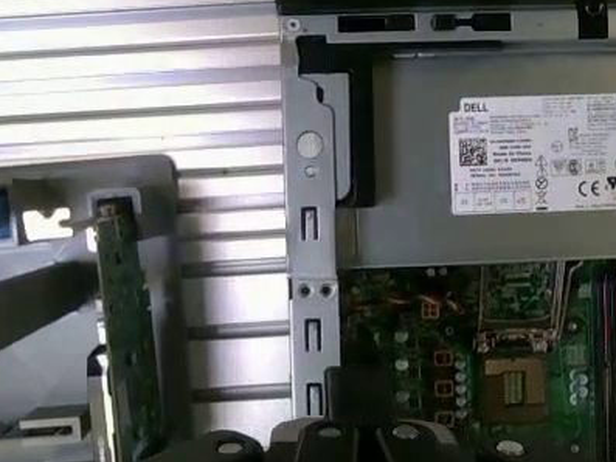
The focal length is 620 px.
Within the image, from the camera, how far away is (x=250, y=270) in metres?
0.38

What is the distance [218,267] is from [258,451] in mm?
274

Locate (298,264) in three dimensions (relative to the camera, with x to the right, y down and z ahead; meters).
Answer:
(-0.003, 0.011, 0.208)

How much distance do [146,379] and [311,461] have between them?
0.865ft

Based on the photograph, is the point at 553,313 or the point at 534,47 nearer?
the point at 534,47

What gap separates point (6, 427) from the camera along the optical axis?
37.3cm

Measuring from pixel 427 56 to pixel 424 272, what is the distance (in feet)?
0.56

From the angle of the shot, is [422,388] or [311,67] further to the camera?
[422,388]

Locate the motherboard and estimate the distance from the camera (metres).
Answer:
(435, 363), 0.365 metres

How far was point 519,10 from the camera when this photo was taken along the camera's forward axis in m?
0.21

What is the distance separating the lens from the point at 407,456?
0.11m

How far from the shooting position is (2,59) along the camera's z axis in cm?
37.1

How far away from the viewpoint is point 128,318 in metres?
0.33

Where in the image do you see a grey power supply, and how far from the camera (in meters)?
(512, 177), 0.222 meters

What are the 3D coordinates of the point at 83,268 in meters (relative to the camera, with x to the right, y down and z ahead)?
(-0.136, 0.023, 0.373)

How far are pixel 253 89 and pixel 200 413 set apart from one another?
0.665 feet

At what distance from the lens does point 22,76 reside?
1.220 feet

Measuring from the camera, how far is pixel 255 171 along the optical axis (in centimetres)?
37.6
